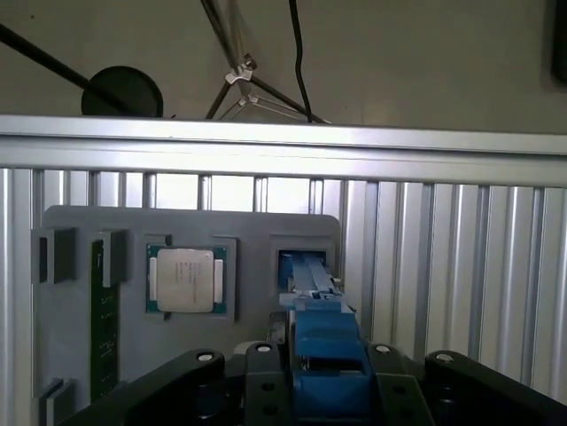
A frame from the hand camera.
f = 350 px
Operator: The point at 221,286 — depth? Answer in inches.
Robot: Around 9.1 in
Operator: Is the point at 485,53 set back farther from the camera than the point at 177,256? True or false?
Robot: True
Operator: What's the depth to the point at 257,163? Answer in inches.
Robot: Around 9.7 in
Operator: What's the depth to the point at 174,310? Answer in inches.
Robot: Around 9.1 in
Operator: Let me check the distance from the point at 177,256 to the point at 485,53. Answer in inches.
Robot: Around 46.9 in
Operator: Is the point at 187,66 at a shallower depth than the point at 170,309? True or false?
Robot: False
